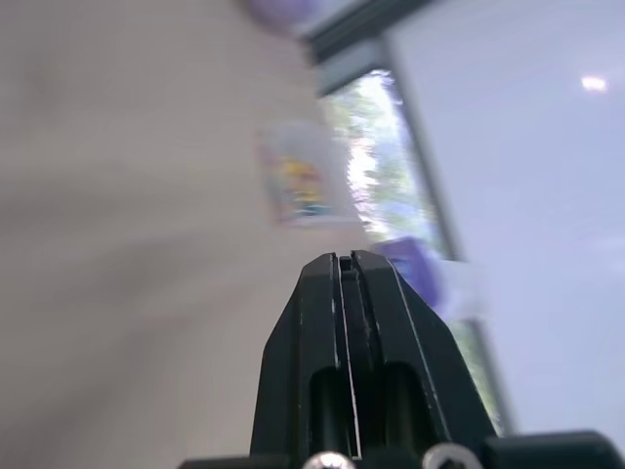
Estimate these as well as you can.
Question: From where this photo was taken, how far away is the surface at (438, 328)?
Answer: 2.7 inches

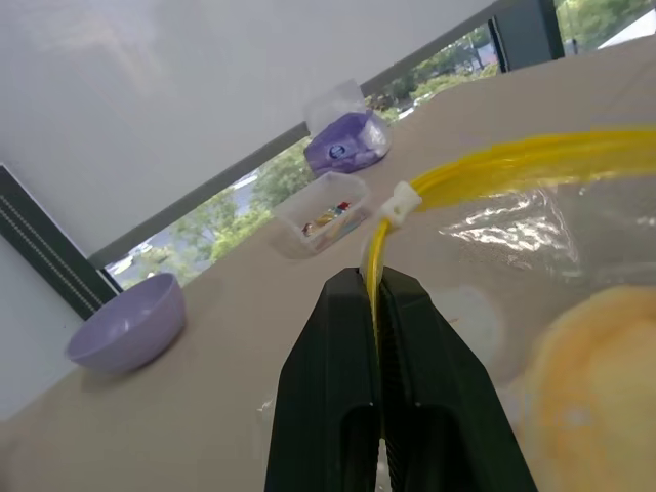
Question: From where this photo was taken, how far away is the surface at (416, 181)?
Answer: 4.1 inches

